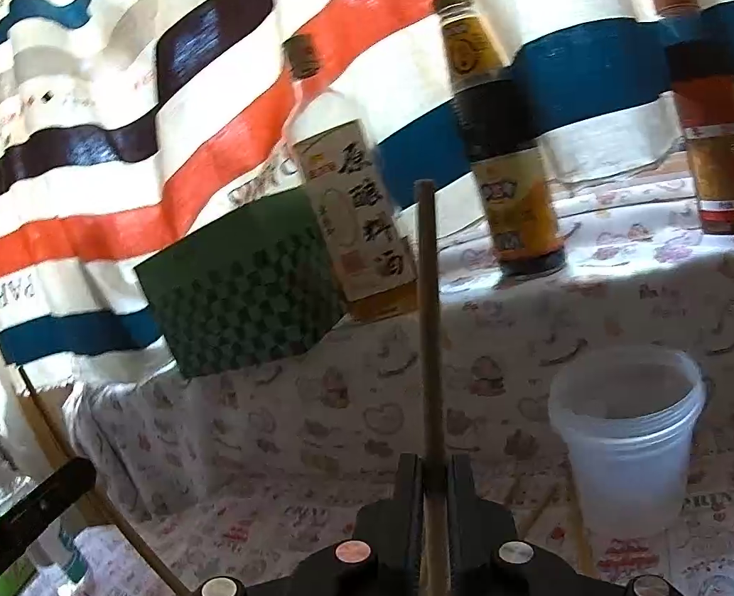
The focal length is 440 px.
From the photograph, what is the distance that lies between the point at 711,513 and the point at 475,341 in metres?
0.217

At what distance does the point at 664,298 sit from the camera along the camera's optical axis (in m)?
0.252

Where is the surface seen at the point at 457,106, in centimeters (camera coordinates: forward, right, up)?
(31.3, 6.5, 15.2)

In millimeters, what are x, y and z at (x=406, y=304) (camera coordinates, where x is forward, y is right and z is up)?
(359, 33, -5)

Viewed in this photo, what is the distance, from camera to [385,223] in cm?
34.2

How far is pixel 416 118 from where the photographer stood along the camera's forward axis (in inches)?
13.63

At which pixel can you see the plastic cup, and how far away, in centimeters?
[629, 436], 18.4 centimeters

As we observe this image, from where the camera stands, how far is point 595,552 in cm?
21.4

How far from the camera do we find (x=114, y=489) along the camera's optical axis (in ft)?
1.943

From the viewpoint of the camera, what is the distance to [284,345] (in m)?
0.363

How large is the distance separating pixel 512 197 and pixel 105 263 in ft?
1.538

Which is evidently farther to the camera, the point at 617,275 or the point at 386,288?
the point at 386,288

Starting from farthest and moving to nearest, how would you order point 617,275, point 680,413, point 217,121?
1. point 217,121
2. point 617,275
3. point 680,413

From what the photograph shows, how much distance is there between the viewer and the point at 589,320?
282 millimetres

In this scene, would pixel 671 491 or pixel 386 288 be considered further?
pixel 386 288

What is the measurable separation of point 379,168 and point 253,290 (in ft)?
0.462

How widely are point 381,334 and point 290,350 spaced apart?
0.079 metres

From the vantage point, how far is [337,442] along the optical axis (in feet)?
1.296
